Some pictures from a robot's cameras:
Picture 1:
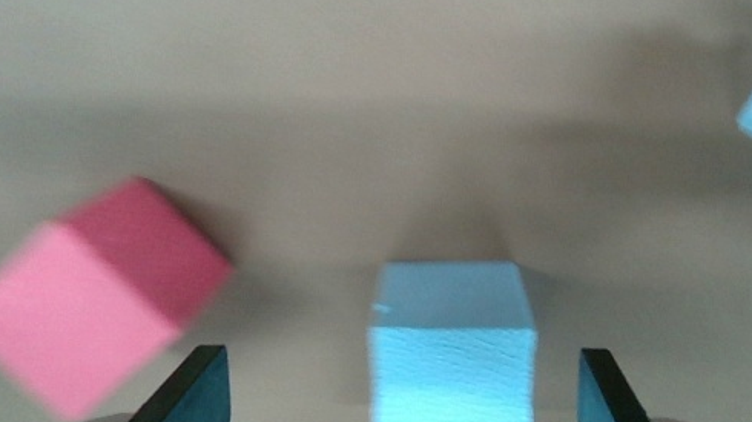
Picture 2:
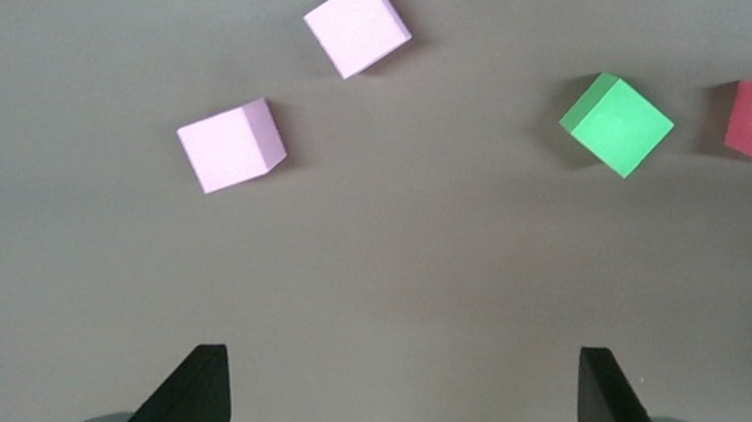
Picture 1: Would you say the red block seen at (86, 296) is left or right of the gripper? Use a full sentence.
Relative to my fingers, the red block seen at (86, 296) is on my left.
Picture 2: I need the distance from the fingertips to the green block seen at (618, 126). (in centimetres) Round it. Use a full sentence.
The Euclidean distance from the gripper fingertips to the green block seen at (618, 126) is 37 cm.
